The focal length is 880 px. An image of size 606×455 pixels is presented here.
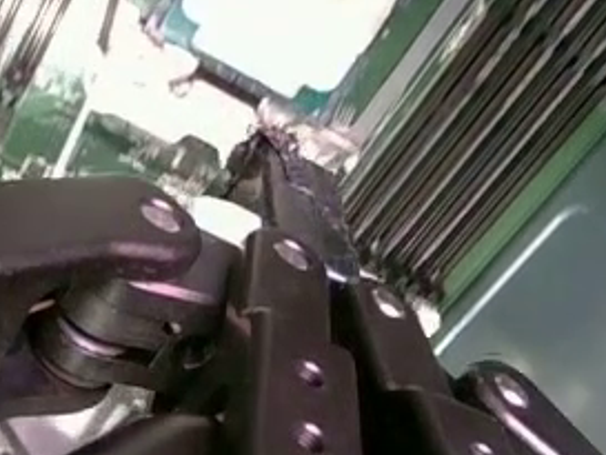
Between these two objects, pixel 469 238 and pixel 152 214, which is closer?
pixel 152 214

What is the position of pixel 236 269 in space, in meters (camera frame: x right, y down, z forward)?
(-0.009, 0.006, 0.123)

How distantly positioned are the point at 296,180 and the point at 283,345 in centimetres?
6.4

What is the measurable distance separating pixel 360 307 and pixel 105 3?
119 mm

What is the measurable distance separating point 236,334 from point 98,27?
13.2 centimetres

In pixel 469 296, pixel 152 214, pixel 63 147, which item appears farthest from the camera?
pixel 469 296

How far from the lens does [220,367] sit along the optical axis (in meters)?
0.104

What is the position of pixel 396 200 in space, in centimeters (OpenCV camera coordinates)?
(2.5, -0.7, 24.2)

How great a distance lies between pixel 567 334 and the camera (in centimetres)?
21.9

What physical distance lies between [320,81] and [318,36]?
1.1 cm

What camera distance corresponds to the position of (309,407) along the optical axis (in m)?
0.091

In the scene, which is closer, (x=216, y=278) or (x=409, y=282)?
(x=216, y=278)

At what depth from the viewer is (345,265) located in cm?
14.0

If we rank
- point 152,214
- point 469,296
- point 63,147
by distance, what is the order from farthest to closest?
point 469,296 → point 63,147 → point 152,214

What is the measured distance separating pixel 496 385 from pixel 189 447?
56 millimetres

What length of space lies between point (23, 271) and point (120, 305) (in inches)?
0.71

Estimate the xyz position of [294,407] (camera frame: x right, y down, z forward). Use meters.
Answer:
(-0.001, 0.018, 0.089)

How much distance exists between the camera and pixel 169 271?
0.371 ft

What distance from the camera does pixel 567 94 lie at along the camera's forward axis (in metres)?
0.232

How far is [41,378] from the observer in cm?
11.0

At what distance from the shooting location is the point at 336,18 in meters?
0.210

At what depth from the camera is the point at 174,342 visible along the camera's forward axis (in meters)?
0.116
